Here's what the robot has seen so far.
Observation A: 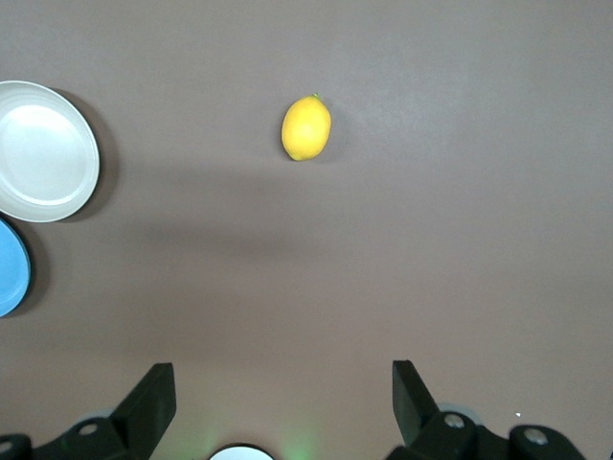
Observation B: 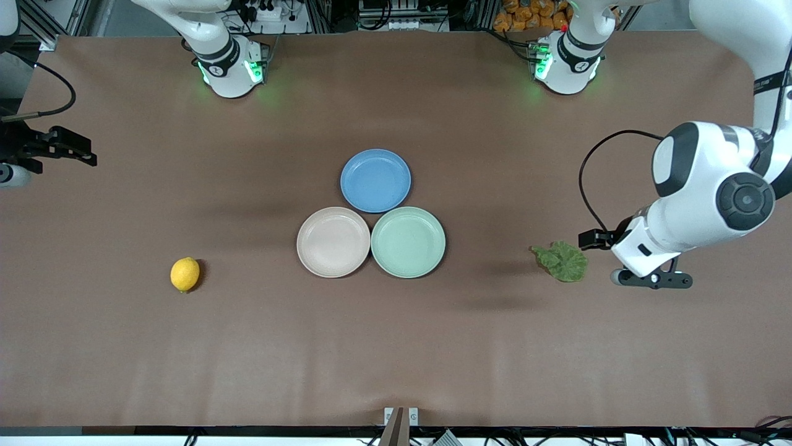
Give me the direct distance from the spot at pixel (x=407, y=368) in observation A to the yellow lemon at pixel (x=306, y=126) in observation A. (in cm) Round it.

40 centimetres.

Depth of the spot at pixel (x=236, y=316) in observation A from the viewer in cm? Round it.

62 centimetres.

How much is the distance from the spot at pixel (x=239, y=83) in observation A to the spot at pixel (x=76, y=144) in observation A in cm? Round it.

26 centimetres.

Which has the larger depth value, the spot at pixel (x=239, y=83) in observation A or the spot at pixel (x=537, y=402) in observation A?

The spot at pixel (x=537, y=402) in observation A.

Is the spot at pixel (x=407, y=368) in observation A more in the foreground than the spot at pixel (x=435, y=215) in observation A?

Yes.

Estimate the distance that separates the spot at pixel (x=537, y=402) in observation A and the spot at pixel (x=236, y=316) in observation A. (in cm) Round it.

56 centimetres.

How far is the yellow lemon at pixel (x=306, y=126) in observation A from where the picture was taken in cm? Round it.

49 centimetres.

